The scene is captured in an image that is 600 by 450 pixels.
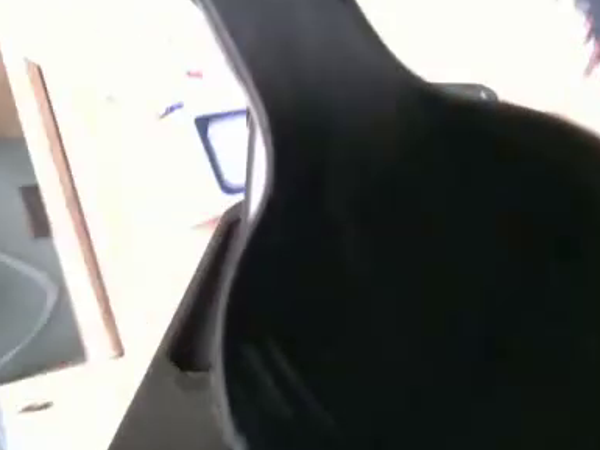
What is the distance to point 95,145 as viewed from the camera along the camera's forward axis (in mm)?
439

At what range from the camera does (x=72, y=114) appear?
437 mm

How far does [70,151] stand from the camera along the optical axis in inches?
16.87

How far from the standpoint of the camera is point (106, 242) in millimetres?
426

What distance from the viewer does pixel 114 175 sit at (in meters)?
0.442
